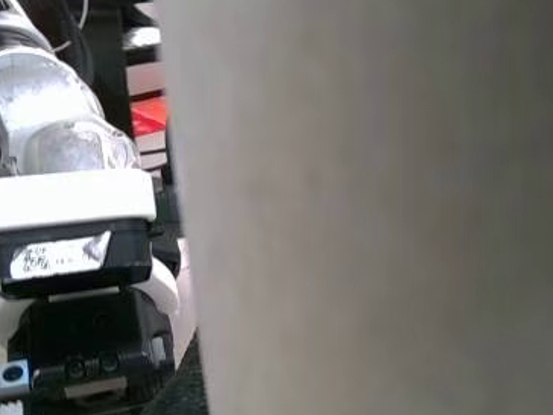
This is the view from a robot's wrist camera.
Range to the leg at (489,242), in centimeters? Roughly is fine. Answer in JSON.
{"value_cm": 5}
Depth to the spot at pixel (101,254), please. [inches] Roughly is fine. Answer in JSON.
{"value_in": 7}
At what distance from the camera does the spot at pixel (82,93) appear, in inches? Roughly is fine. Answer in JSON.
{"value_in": 13}
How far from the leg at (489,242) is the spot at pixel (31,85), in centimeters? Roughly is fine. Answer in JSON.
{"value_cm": 30}
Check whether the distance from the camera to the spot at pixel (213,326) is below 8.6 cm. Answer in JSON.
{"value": true}
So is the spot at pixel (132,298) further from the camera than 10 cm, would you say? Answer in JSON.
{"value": true}
